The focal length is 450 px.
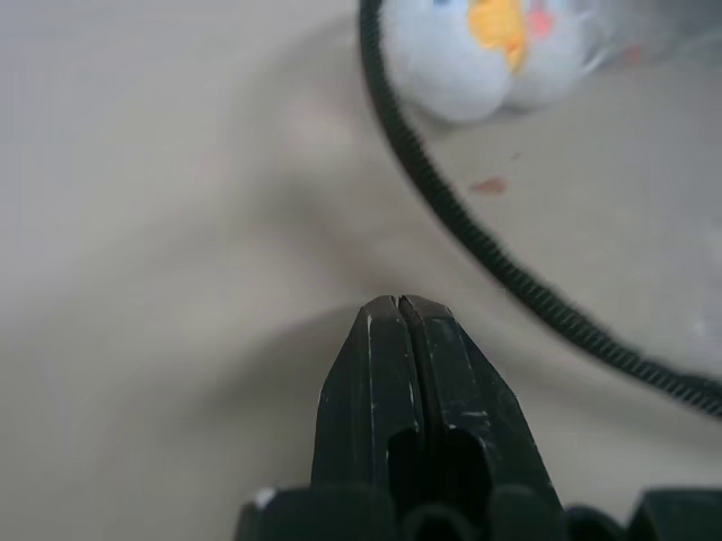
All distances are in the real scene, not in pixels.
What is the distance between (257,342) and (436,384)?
0.062 m

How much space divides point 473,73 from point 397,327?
0.332 ft

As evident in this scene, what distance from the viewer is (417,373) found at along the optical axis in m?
0.069

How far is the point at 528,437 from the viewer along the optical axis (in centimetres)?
6.2

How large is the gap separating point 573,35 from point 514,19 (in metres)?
0.030

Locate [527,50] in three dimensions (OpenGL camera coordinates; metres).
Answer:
(0.055, 0.075, -0.146)

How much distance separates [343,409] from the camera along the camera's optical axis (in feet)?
0.211

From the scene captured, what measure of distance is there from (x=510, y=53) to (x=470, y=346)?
4.45 inches

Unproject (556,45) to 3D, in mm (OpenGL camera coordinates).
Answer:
(68, 79, -151)

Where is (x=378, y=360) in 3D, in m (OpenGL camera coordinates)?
(0.003, -0.014, -0.069)

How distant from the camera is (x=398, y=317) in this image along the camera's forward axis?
81 mm

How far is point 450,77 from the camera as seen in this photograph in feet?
0.459

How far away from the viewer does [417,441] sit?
0.060 meters

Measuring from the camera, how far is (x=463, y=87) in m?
0.142

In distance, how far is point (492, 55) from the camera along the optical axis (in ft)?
0.459

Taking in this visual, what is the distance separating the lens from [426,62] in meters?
0.139

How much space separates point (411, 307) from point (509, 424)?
0.100 ft

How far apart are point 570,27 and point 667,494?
15.7 centimetres
